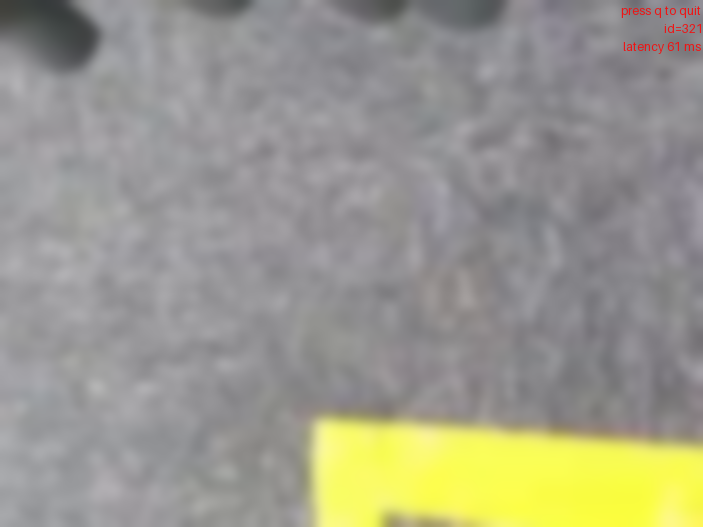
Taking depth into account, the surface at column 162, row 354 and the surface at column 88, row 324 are 0.099 metres apart.
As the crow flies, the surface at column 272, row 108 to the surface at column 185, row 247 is 0.145 metres.
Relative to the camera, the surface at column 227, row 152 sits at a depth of 0.914 metres.
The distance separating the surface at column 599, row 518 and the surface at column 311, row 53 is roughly 0.419 metres.
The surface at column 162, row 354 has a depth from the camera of 0.943 metres.
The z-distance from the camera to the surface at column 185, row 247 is 0.936 metres.
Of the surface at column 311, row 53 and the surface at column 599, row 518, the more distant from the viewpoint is the surface at column 311, row 53.
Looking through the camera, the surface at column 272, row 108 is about 0.890 metres away.
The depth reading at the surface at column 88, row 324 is 0.995 metres.
